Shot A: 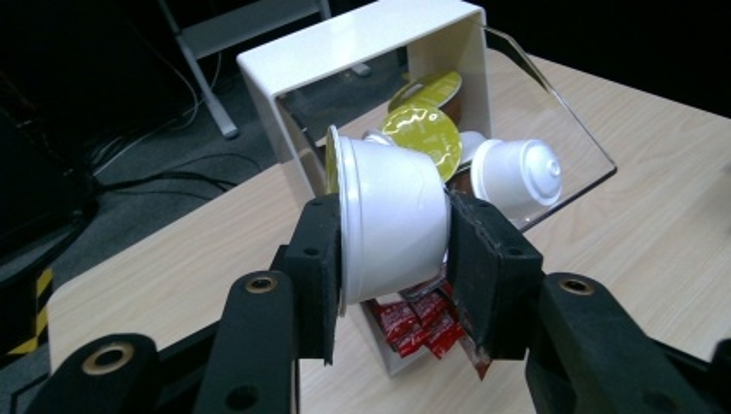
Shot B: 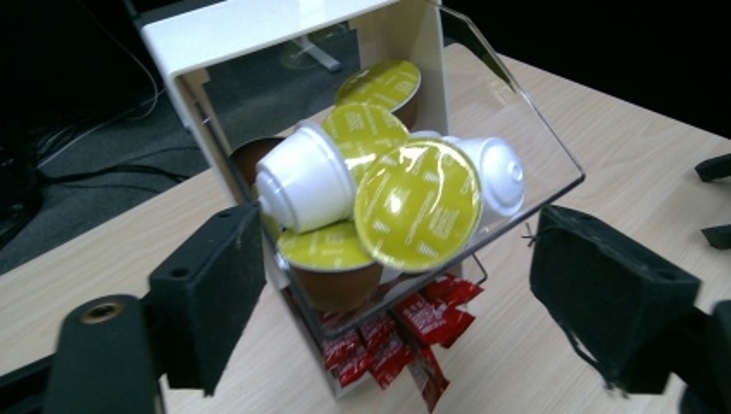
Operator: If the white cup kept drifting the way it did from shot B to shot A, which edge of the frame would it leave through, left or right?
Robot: Right.
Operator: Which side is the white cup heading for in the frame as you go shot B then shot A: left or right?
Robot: Right.
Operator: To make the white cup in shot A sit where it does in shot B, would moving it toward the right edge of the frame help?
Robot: No.
